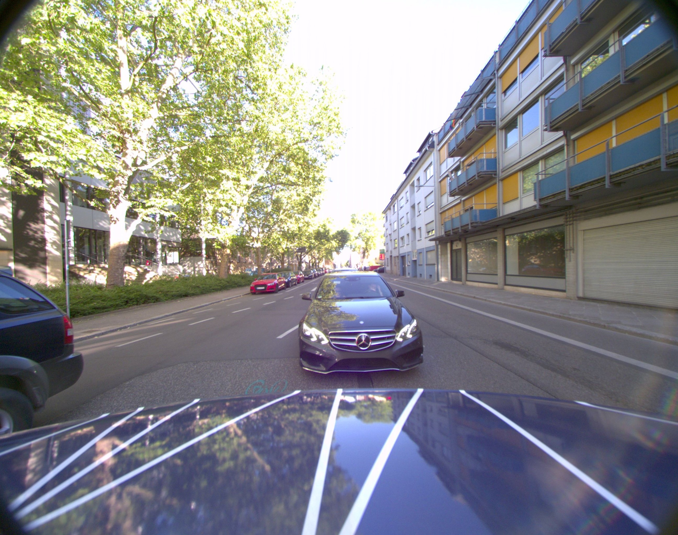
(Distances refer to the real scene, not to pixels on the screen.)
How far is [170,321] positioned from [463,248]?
57.6ft

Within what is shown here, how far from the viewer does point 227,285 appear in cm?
1785

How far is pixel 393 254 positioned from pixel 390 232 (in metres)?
5.22

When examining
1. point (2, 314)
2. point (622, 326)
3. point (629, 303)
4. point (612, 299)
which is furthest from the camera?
point (612, 299)

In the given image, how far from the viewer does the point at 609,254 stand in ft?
25.7

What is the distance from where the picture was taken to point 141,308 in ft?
33.5

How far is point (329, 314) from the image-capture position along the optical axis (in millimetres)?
3881

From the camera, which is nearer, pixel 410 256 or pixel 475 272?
pixel 475 272

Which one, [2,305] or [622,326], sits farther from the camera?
[622,326]

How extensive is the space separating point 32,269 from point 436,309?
2073 cm

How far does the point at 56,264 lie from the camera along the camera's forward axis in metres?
13.9

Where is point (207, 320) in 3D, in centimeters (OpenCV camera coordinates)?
(-475, 180, 853)

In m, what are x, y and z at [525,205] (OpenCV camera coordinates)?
(8.81, -3.09, 11.35)

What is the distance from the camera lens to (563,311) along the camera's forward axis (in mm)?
7857

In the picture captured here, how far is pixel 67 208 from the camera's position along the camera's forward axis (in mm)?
18667

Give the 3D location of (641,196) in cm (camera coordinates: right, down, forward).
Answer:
(868, -213, 687)

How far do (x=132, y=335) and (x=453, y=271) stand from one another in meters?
19.3

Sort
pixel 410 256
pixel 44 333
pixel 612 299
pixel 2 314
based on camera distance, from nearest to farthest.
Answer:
pixel 2 314
pixel 44 333
pixel 612 299
pixel 410 256

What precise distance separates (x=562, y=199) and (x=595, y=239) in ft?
6.61

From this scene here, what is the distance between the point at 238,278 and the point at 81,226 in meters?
13.0

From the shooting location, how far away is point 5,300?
7.13 feet

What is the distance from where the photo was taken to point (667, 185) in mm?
6294

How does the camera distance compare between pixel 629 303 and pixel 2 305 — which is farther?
pixel 629 303
